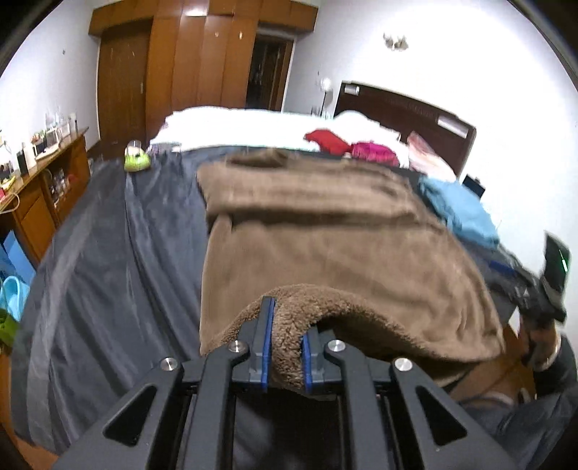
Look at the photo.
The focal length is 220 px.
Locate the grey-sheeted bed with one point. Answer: [109, 253]
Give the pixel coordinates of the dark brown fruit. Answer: I don't see a dark brown fruit.
